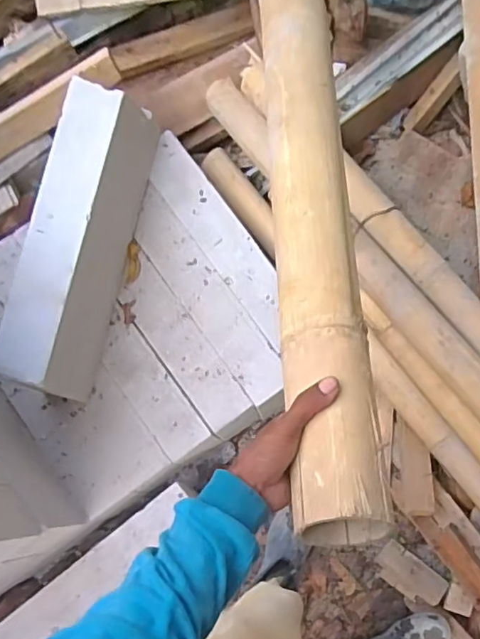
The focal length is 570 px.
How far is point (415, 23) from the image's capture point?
1.312m

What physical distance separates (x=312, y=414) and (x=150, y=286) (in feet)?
2.541

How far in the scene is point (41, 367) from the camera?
996 millimetres

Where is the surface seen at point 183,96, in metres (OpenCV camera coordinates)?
(-0.117, -0.475, 1.410)

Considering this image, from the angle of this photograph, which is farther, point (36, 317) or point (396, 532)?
point (396, 532)

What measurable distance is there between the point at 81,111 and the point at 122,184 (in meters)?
0.130

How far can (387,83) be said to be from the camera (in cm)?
133.5

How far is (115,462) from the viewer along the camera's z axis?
3.692ft

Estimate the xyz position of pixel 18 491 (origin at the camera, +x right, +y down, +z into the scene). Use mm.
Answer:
(-363, 287, 932)

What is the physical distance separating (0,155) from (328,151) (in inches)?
33.86

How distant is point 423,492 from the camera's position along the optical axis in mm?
1139

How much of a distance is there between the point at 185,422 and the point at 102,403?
170 millimetres

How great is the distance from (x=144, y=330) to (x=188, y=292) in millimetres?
119

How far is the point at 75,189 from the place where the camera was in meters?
1.080

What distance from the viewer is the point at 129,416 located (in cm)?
114.3

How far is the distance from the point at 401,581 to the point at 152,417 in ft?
2.103

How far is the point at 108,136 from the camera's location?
1.099 meters

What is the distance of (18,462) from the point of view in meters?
1.010

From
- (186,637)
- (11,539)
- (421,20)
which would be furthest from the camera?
(421,20)

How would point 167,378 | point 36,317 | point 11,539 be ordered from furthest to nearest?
point 167,378 → point 36,317 → point 11,539

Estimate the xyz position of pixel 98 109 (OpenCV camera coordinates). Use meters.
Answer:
(-0.237, -0.345, 1.100)

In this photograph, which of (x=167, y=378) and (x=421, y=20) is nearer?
(x=167, y=378)
